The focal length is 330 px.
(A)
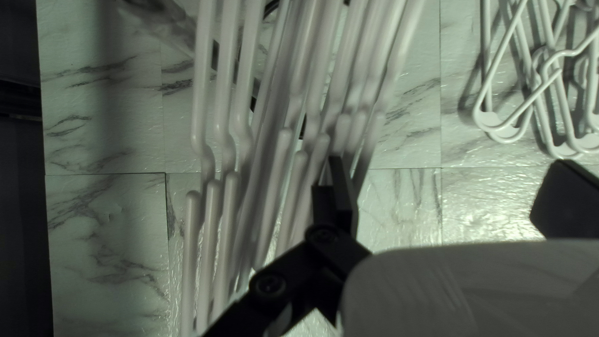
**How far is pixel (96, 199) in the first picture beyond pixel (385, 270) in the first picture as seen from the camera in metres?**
0.334

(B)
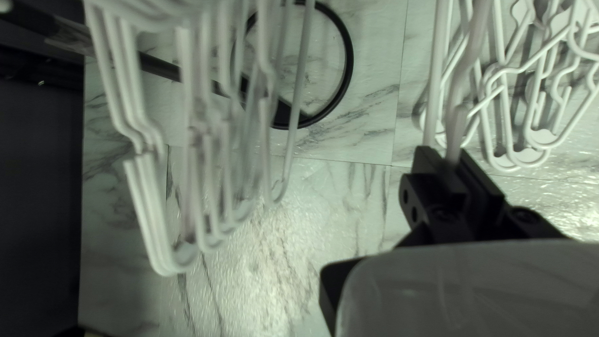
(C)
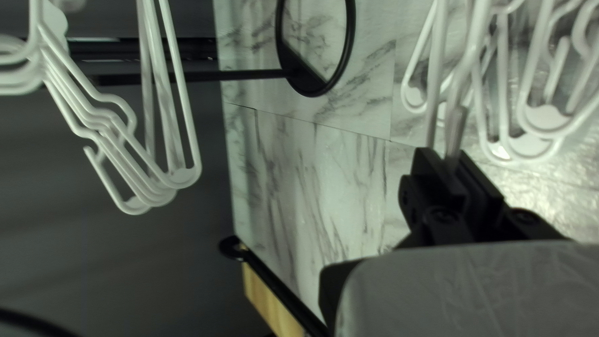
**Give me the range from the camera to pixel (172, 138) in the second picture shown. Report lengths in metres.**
0.485

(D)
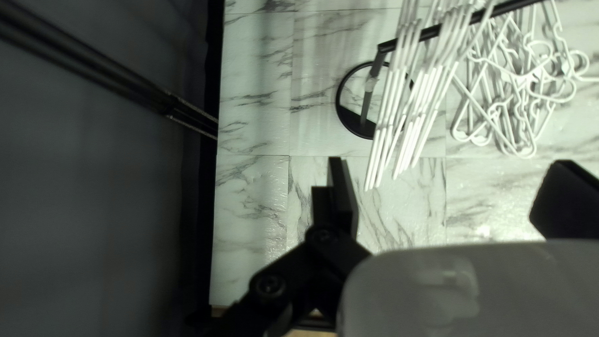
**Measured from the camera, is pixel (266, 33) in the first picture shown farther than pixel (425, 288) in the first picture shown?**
Yes

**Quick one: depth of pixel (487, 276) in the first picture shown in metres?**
0.075

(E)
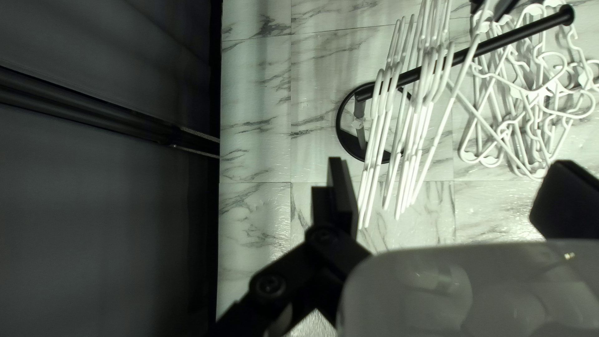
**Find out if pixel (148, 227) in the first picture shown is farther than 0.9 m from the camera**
No

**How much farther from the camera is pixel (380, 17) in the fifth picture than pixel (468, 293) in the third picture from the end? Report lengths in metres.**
0.606

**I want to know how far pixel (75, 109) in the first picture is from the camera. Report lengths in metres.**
0.412

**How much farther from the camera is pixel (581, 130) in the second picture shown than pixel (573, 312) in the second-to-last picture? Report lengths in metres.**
0.268

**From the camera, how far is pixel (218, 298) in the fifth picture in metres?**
0.708

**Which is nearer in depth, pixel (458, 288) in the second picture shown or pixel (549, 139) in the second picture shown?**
pixel (458, 288) in the second picture shown

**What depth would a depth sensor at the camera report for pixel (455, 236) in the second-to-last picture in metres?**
0.646

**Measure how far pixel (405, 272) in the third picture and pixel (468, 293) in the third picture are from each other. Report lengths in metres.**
0.013

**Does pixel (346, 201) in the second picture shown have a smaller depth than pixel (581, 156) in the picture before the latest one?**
Yes

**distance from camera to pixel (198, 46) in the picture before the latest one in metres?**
0.862

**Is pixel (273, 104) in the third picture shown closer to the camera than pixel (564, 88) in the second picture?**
No

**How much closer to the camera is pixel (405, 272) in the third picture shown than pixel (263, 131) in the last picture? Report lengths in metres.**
0.638

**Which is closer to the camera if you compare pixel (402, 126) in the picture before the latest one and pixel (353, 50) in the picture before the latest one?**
pixel (402, 126) in the picture before the latest one

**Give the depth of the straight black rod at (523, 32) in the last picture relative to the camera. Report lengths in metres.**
0.307

